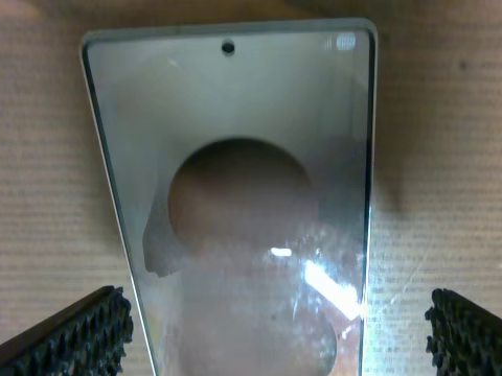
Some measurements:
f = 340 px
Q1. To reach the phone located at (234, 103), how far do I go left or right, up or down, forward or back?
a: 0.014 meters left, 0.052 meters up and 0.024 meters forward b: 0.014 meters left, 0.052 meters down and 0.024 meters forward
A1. a: 0.014 meters left, 0.052 meters up and 0.024 meters forward

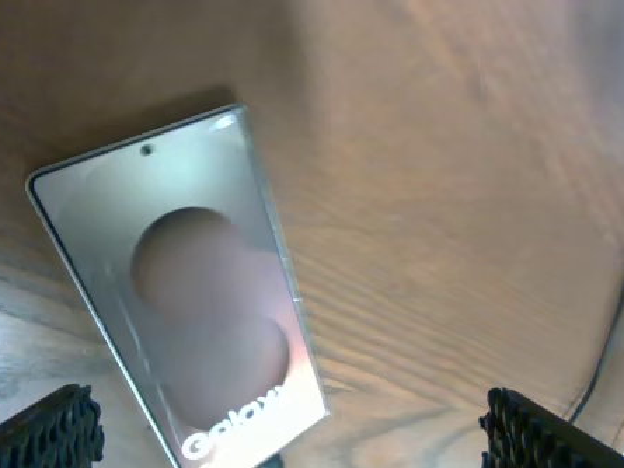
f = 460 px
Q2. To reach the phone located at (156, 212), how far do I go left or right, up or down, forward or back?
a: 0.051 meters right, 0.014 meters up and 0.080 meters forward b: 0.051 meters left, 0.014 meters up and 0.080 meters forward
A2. b: 0.051 meters left, 0.014 meters up and 0.080 meters forward

